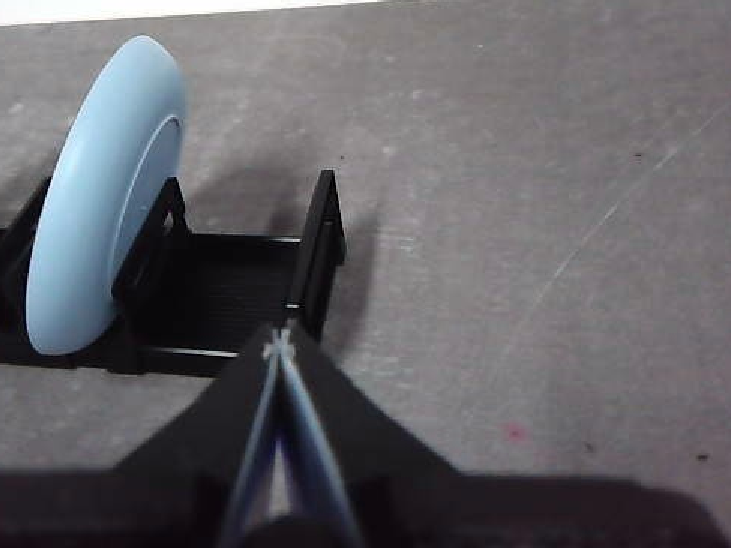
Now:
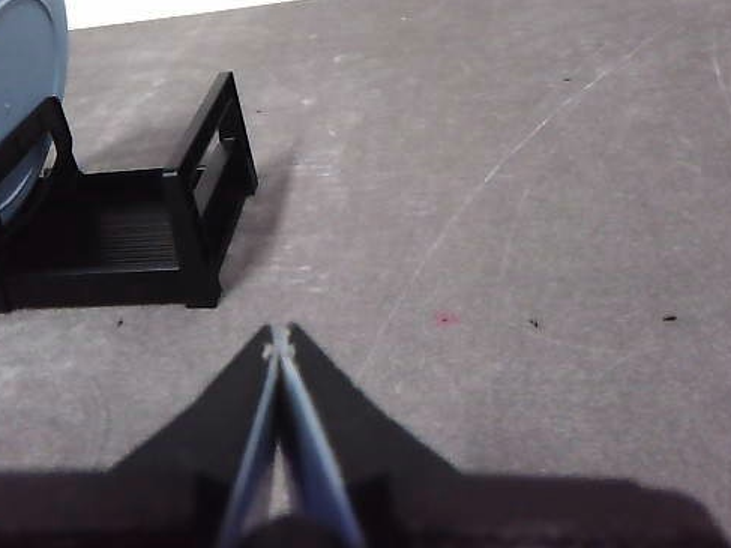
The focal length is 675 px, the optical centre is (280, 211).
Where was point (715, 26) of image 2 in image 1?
out of view
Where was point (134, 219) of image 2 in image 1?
[238, 284]
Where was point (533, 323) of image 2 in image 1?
[589, 448]
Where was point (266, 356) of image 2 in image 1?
on the gripper
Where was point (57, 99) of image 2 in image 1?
[175, 178]
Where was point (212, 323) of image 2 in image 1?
hidden
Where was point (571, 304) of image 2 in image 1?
[622, 430]
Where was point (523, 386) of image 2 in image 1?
hidden
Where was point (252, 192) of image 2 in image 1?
[341, 263]
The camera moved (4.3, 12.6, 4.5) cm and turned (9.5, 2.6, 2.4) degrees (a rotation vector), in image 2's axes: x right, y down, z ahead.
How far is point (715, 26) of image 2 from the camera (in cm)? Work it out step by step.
Match in image 1: out of view, so can't triangulate
Depth ≈ 50.9 cm
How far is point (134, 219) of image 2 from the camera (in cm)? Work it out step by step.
Match in image 1: (238, 284)
Lens distortion: small
With the camera's turn undone = (238, 284) rotated by (-9.5, -2.6, -2.4) degrees = (211, 403)
Parallax in y = 403 − 219 = 184 px
Pixels from centre = 403 − 211 = 192 px
Depth = (focal length × move down − pixels from centre × move ahead) / parallax = (675 × 12.6 − 192 × 4.5) / 184 = (8505 − 864) / 184 = 7641 / 184 = 41.5 cm
